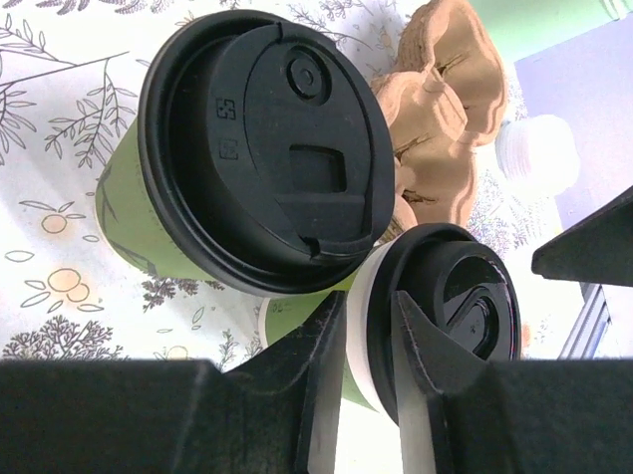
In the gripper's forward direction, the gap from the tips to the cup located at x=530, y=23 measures 35 cm.
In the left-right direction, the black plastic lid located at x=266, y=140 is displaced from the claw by 3 cm to the left.
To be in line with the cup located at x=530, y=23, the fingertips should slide 15 cm to the right.
